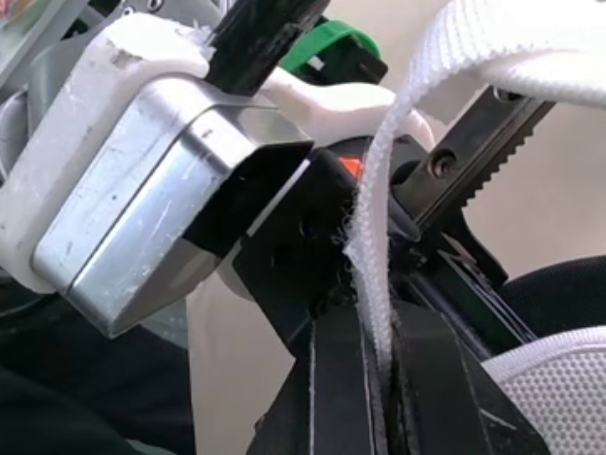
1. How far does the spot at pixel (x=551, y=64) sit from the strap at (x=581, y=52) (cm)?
Approximately 0.3 cm.
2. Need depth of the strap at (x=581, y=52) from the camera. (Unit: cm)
Depth: 6.4 cm.
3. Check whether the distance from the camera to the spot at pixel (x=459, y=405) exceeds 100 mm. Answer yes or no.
No
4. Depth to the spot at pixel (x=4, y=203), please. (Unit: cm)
11.0 cm, roughly.
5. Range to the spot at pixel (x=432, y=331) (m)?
Approximately 0.082 m.
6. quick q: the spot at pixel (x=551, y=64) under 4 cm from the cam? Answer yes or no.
No
